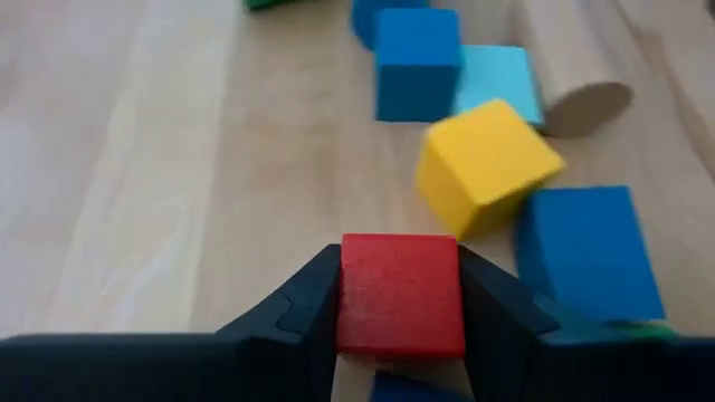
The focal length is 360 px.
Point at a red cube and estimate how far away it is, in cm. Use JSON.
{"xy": [400, 324], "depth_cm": 8.2}
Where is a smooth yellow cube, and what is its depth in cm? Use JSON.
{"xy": [487, 160], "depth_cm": 10.4}
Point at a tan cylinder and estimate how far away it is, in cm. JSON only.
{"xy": [587, 96], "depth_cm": 12.3}
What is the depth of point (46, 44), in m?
0.17
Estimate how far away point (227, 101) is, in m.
0.15
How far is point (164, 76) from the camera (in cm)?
16.0
